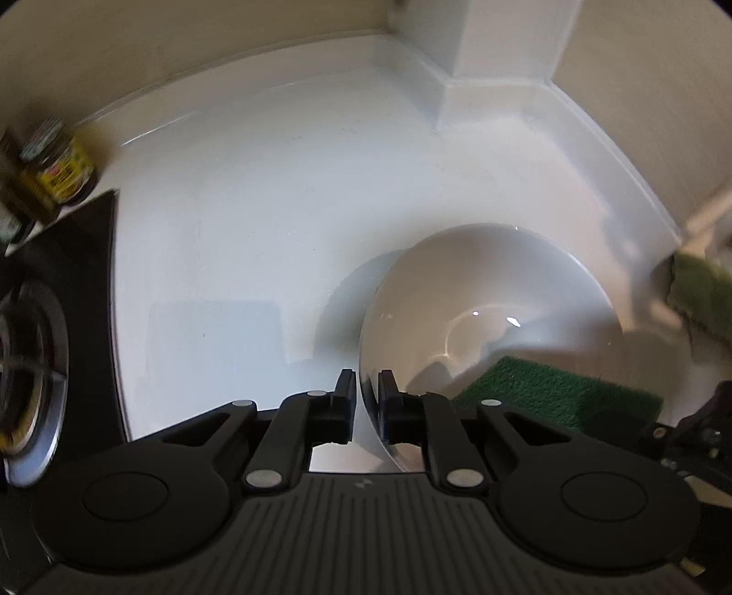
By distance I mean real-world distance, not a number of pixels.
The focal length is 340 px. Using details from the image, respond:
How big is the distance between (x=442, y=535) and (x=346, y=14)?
0.450m

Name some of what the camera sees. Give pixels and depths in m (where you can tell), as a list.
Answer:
- green cloth (700, 298)
- sponge (549, 394)
- white bowl (494, 321): 0.211 m
- white counter (275, 220): 0.272 m
- stove burner (28, 366)
- yellow label (60, 170)

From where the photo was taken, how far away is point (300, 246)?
26.3 cm

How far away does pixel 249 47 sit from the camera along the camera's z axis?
0.977 ft

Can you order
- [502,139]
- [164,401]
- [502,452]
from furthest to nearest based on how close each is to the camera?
[502,139] > [164,401] > [502,452]

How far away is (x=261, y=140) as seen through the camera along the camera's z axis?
31.4cm

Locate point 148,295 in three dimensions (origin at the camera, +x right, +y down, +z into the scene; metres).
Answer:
(-0.176, -0.003, 0.240)

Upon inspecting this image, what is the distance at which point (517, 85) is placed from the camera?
0.301 m

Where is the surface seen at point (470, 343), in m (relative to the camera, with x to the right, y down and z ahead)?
(0.067, 0.029, 0.211)

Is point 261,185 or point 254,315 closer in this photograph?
point 254,315

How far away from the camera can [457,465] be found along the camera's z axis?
6.3cm

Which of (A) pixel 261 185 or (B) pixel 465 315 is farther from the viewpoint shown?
(A) pixel 261 185

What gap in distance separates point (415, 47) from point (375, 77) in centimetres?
7.5

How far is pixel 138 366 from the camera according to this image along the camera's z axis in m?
0.216

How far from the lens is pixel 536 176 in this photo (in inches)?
12.28

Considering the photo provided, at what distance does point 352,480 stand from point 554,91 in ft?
1.391

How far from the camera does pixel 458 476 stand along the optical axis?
60mm

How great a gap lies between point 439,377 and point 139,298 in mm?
240
